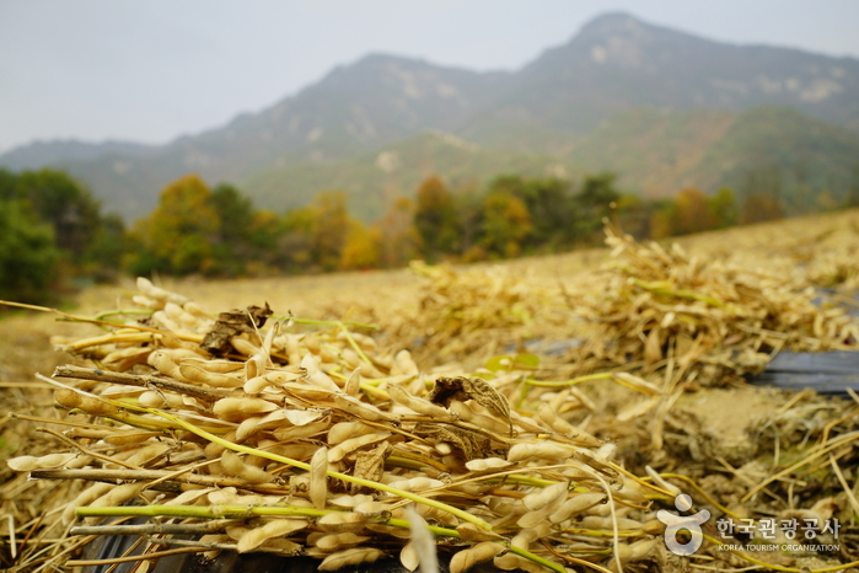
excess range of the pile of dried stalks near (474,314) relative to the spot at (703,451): 61.1 cm
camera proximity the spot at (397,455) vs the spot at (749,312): the spot at (397,455)
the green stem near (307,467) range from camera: 45.7 cm
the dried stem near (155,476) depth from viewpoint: 45.3 cm
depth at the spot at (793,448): 73.0 cm
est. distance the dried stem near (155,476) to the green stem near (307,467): 13.4 cm
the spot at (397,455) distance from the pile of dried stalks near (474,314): 85.4 cm
